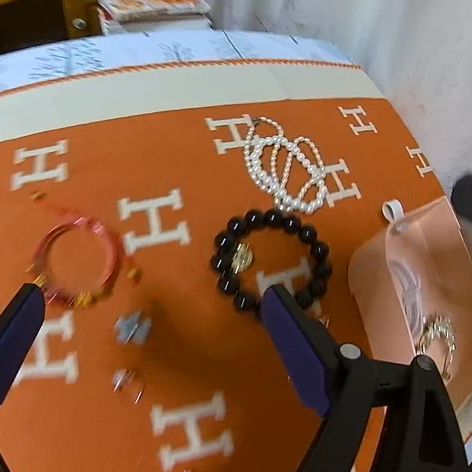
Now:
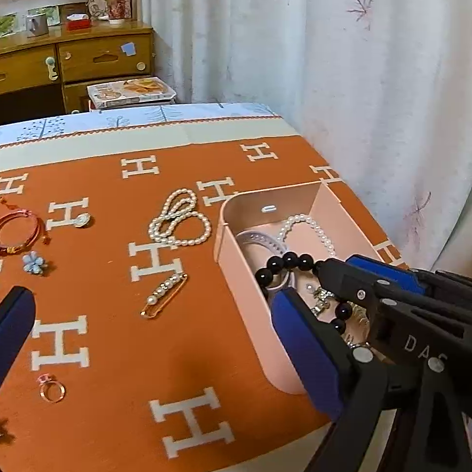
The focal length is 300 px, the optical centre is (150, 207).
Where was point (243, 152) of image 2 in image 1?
[344, 119]
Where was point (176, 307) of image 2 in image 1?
hidden
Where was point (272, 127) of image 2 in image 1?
[359, 83]
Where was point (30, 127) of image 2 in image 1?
[47, 56]
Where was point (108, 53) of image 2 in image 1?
out of view
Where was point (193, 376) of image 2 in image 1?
hidden
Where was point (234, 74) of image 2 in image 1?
[300, 1]
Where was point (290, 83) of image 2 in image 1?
[371, 30]
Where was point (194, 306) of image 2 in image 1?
hidden
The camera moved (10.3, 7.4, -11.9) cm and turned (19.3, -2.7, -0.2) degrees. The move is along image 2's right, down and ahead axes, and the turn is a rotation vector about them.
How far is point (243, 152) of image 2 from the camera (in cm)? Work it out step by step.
Same point in image 1: (344, 119)
Lens distortion: too large to triangulate
Depth: about 40.5 cm
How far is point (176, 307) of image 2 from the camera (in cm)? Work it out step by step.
Same point in image 1: hidden, so can't triangulate
Depth: about 23.4 cm
